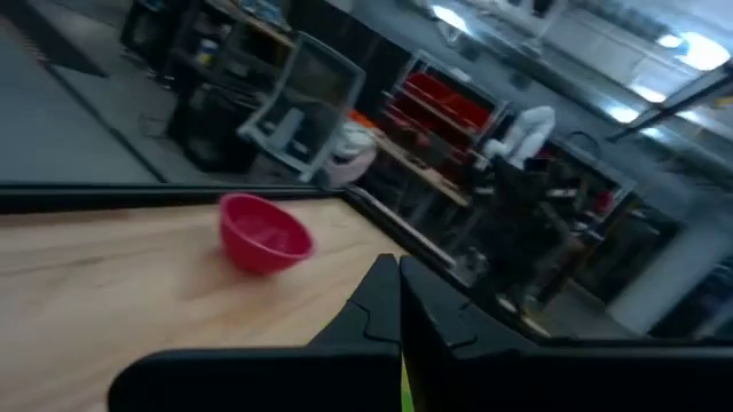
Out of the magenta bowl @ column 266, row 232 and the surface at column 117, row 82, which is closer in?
The magenta bowl @ column 266, row 232.

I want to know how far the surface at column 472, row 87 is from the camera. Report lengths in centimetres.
Approximately 364.3 centimetres.

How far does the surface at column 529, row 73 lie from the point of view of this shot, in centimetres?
Approximately 362.3 centimetres.

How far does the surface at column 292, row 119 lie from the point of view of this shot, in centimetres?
Approximately 204.4 centimetres.

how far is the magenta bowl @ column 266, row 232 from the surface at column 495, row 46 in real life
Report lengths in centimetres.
Approximately 383.9 centimetres.

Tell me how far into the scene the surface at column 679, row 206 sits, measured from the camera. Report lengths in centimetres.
Approximately 354.0 centimetres.

